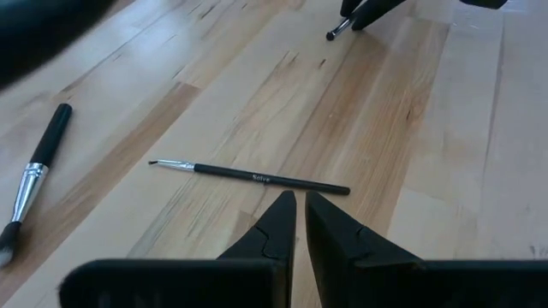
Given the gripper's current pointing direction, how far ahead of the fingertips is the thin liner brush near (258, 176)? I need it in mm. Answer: 73 mm
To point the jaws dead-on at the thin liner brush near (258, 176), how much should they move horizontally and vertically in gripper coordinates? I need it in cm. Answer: Left: 2.2 cm, down: 2.0 cm
